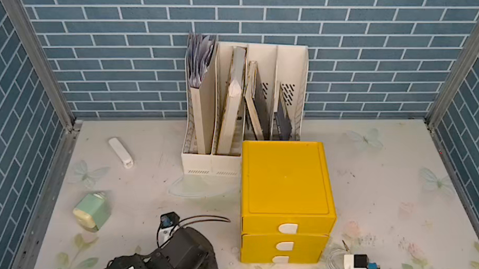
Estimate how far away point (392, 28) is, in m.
1.026
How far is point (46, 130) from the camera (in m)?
1.148
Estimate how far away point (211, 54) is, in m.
0.950
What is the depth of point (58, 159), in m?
1.192
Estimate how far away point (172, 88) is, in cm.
116.3
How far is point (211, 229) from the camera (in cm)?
99.6
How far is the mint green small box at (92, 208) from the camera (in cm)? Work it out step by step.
Opposite edges: (83, 225), (100, 192)
Real size ≈ 9.3 cm
Size in the image = √((100 - 83)² + (225 - 192)²) = 37 px
Focal length ≈ 380 px
Depth = focal length × real size / size in the image = 380 × 9.3 / 37 = 95.5 cm
